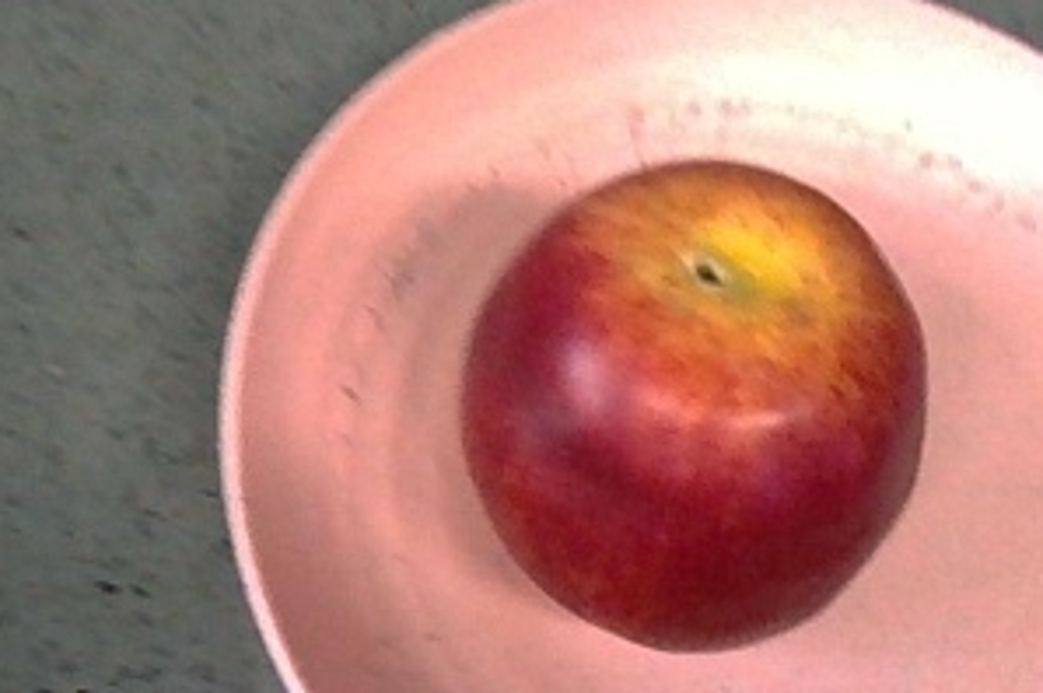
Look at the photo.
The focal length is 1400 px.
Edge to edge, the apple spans 7.9 centimetres.
